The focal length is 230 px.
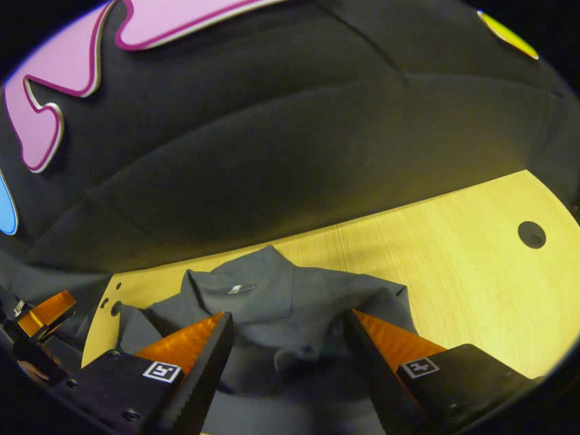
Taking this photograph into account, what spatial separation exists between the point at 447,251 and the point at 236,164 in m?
0.29

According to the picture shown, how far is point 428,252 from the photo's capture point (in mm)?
257

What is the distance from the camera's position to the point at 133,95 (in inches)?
4.63

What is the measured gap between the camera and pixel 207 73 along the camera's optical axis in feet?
0.40

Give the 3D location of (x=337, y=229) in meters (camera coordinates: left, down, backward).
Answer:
(-0.077, 0.022, -0.357)

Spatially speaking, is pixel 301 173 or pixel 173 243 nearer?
pixel 301 173

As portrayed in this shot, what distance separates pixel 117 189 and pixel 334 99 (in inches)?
10.21

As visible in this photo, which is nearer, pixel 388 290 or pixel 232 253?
pixel 388 290

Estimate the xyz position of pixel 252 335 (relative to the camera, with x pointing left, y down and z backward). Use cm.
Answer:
(4.8, 17.5, -25.0)

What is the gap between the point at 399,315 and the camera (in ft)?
0.62

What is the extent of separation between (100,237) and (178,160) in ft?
0.90

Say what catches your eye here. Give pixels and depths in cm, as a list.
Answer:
- garment (281, 299): 28.1 cm
- wooden table (460, 244): 24.1 cm
- collar (239, 282): 33.2 cm

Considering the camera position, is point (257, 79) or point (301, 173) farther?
point (301, 173)

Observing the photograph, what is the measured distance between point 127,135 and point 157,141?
33 mm

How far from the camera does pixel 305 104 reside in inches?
6.39

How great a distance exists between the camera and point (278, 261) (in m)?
0.33

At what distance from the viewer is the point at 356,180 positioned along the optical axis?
0.26m

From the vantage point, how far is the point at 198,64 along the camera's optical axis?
0.11 meters
